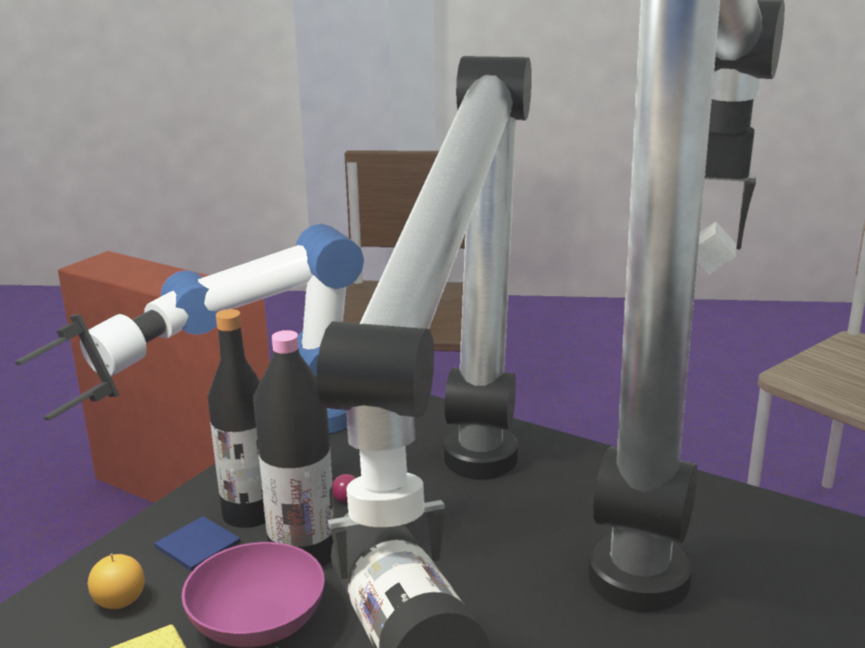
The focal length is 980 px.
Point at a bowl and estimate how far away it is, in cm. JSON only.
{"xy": [253, 593], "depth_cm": 120.5}
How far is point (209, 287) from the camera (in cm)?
152.3
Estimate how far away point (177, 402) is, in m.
2.46
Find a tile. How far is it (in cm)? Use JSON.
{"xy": [196, 543], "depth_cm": 129.7}
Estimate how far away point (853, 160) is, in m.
3.65
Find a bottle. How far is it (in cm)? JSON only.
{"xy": [235, 428], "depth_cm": 127.6}
